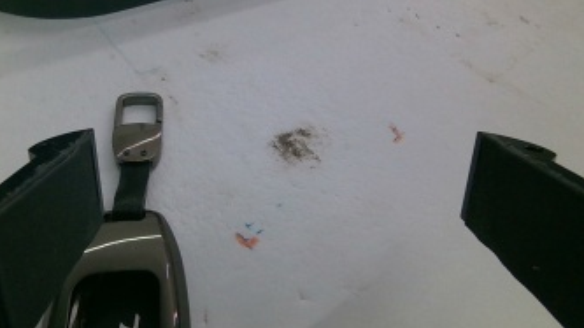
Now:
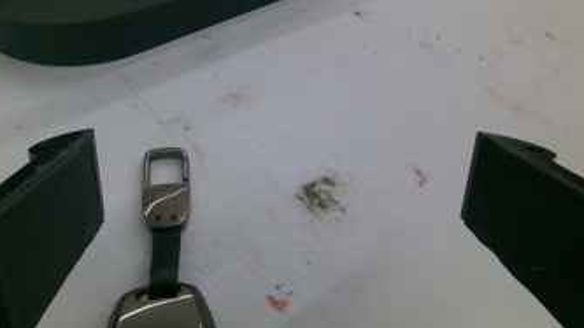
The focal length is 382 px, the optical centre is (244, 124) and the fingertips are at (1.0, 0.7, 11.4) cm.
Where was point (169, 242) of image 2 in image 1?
[137, 175]
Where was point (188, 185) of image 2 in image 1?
[161, 128]
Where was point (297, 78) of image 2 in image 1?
[277, 41]
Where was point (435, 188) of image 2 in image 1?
[410, 144]
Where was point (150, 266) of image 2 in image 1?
[115, 193]
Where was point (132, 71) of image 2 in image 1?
[111, 26]
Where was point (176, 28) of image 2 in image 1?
out of view
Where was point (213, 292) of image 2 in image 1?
[180, 227]
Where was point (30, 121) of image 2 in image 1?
[3, 65]
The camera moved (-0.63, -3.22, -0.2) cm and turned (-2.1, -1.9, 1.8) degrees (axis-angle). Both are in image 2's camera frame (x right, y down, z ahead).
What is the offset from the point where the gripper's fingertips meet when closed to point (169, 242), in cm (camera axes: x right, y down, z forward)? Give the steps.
Match in image 1: (137, 175)
Lens distortion: small
Without the rotation = (137, 175) rotated by (2.1, 1.9, -1.8) degrees = (152, 164)
Shift in y = 164 − 242 = -78 px
Pixels from centre = 164 − 124 = 40 px
Depth = (focal length × move down − pixels from centre × move ahead) ÷ shift = (382 × (-3.22) − 40 × (-0.2)) ÷ (-78) = (-1230.04 − (-8)) ÷ (-78) = -1222.04 ÷ (-78) = 15.7 cm
Right of the camera = (x − centre x) × depth ÷ focal length = (169 − 244) × 15.7 ÷ 382 = -3.1 cm
Down from the camera = (y − centre y) × depth ÷ focal length = (242 − 124) × 15.7 ÷ 382 = 4.8 cm
Offset = (right, down, depth) − fingertips = (-3.1, 4.8, 15.7) − (1.0, 0.7, 11.4) = (-4.1, 4.1, 4.3) cm
Between the fingers? no
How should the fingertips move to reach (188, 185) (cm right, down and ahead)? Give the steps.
Match in image 1: (161, 128)
Lens distortion: small
Without the rotation = (161, 128) rotated by (2.1, 1.9, -1.8) degrees = (174, 116)
Shift in y = 116 − 185 = -69 px
Pixels from centre = 116 − 124 = -8 px
Depth = (focal length × move down − pixels from centre × move ahead) ÷ shift = (382 × (-3.22) − (-8) × (-0.2)) ÷ (-69) = (-1230.04 − 1.6) ÷ (-69) = -1231.64 ÷ (-69) = 17.8 cm
Right of the camera = (x − centre x) × depth ÷ focal length = (188 − 244) × 17.8 ÷ 382 = -2.6 cm
Down from the camera = (y − centre y) × depth ÷ focal length = (185 − 124) × 17.8 ÷ 382 = 2.8 cm
Offset = (right, down, depth) − fingertips = (-2.6, 2.8, 17.8) − (1.0, 0.7, 11.4) = (-3.6, 2.1, 6.4) cm
Between the fingers? no
